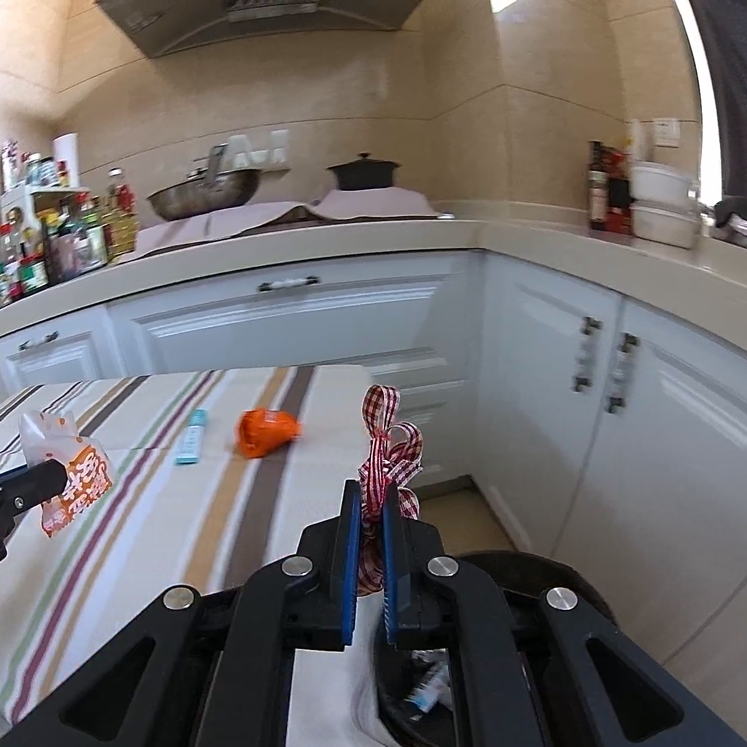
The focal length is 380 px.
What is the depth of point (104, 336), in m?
0.648
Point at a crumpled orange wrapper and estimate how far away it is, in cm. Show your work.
Location: (267, 433)
Edges: (268, 408), (268, 454)
Span in the image = 454 - 408 = 46 px
Real span ≈ 4.3 cm
Distance = focal length · real span / span in the image = 380 · 4.3 / 46 = 35.5 cm
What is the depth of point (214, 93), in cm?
87.0
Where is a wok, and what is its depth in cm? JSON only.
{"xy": [205, 195], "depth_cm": 73.8}
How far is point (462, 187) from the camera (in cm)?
99.4
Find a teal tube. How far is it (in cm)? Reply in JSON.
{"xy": [191, 439], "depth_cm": 37.0}
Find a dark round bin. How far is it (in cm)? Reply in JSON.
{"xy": [536, 568], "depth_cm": 40.8}
